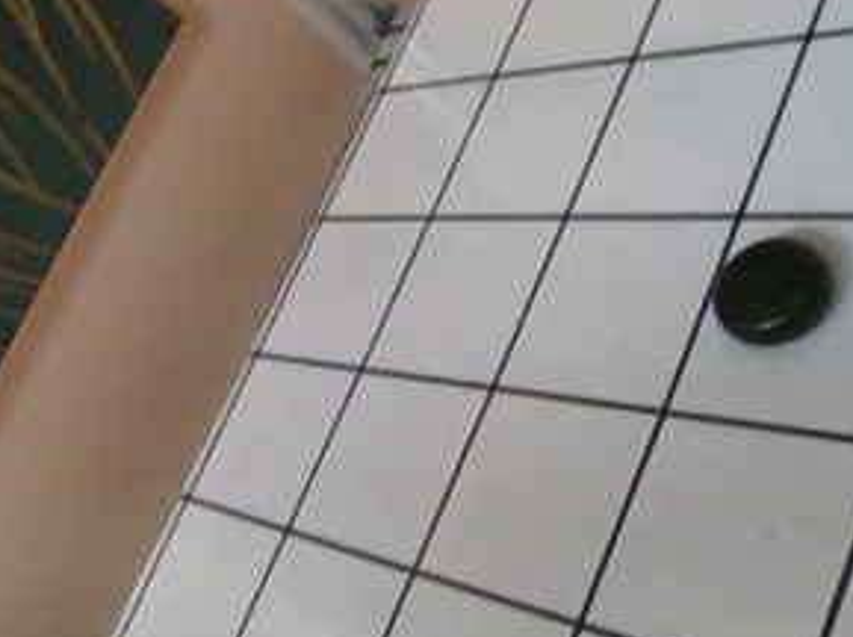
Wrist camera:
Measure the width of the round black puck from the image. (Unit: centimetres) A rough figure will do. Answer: ~5 centimetres
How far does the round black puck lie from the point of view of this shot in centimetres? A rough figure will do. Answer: ~48 centimetres
